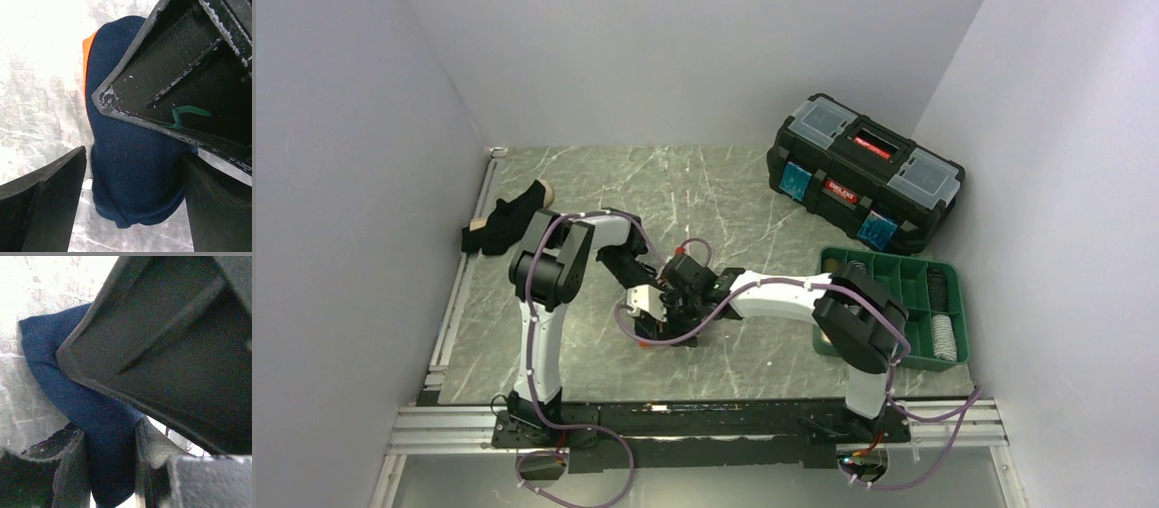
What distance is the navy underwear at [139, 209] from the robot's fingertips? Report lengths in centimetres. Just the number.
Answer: 3.9
